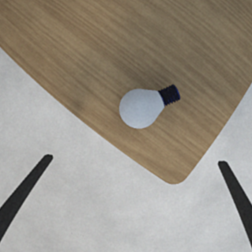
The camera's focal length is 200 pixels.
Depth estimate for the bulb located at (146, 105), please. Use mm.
The depth is 135 millimetres.
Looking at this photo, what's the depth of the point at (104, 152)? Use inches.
6.7 inches, roughly.
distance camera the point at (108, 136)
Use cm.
I'd estimate 16.6 centimetres.
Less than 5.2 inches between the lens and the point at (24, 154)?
No.
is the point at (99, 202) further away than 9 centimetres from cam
Yes.
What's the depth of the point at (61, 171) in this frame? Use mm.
171 millimetres, roughly.
